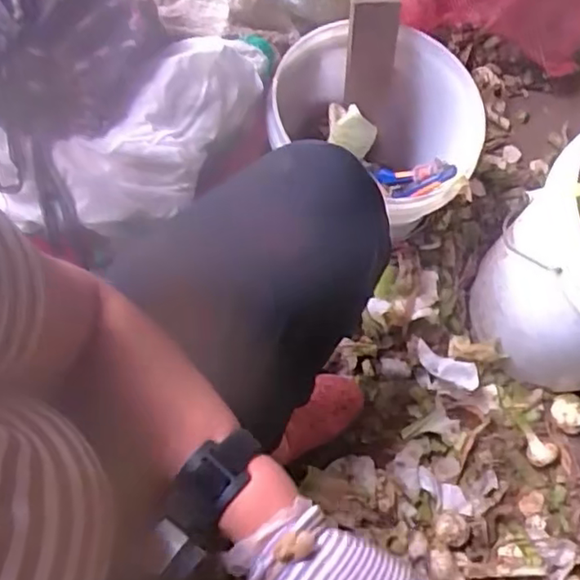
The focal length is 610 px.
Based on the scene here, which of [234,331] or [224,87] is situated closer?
[234,331]

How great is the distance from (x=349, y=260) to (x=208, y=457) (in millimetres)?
213

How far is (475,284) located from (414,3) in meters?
0.374

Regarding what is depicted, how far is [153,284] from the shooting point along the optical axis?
55.6 centimetres

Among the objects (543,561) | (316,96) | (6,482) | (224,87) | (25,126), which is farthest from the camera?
(316,96)

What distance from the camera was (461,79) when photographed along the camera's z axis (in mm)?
716

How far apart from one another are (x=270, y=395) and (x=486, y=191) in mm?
458

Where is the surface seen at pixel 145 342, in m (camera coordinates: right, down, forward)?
(-0.092, 0.034, 0.393)

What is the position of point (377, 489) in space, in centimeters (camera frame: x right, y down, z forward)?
(10.7, 24.5, 75.4)

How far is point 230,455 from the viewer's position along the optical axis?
14.78 inches

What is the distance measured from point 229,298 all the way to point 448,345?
0.383 metres

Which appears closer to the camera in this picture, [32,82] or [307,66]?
[32,82]

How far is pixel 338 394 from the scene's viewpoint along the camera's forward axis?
0.751 meters

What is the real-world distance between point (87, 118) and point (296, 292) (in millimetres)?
258

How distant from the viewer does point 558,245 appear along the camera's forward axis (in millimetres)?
616

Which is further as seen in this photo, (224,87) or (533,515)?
(533,515)

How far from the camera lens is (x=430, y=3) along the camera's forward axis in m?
0.798

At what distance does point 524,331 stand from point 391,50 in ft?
1.209

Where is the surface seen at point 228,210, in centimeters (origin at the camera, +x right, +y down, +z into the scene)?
(-5.2, -6.7, 51.3)

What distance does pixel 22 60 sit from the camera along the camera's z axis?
1.799 ft

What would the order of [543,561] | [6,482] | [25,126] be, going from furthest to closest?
[543,561]
[25,126]
[6,482]

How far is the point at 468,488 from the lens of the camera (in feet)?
2.384

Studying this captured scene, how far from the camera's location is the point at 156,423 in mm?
394
